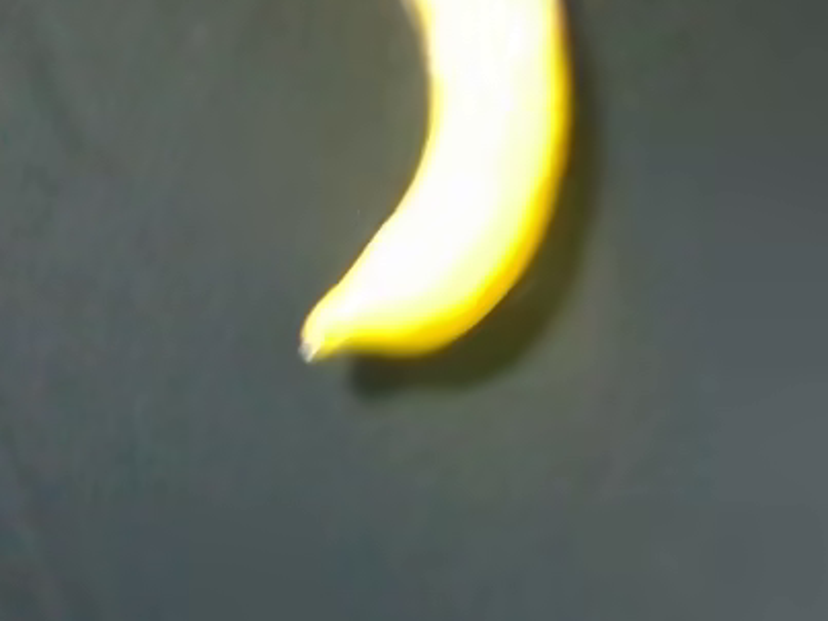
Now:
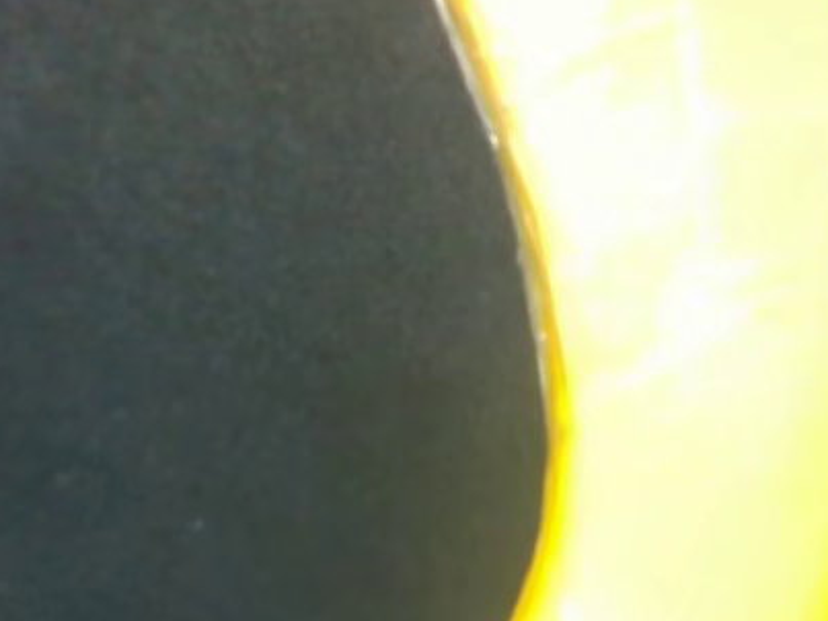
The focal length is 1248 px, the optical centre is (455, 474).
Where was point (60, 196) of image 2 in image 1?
[239, 50]
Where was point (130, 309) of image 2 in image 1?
[260, 98]
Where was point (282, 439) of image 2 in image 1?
[318, 157]
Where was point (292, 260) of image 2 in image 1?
[331, 84]
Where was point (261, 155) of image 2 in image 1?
[324, 42]
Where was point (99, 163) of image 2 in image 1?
[257, 39]
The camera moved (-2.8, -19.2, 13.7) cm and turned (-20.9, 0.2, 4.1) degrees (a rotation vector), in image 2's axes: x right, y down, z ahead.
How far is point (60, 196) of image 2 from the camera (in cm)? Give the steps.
In image 1: (239, 50)
Lens distortion: small
With the camera's turn undone = (239, 50) rotated by (20.9, -0.2, -4.1) degrees = (130, -538)
Parallax in y = -538 - 196 = -734 px
Pixels from centre = -538 - 474 = -1012 px
Depth = (focal length · move down - pixels from centre · move ahead) / parallax = (1248 · (-19.2) - (-1012) · 13.7) / (-734) = (-23961.6 - (-13864.4)) / (-734) = -10097.2 / (-734) = 13.8 cm
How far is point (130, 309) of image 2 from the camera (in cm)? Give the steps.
In image 1: (260, 98)
Lens distortion: small
With the camera's turn undone = (260, 98) rotated by (20.9, -0.2, -4.1) degrees = (164, -469)
Parallax in y = -469 - 309 = -778 px
Pixels from centre = -469 - 474 = -943 px
Depth = (focal length · move down - pixels from centre · move ahead) / parallax = (1248 · (-19.2) - (-943) · 13.7) / (-778) = (-23961.6 - (-12919.1)) / (-778) = -11042.5 / (-778) = 14.2 cm
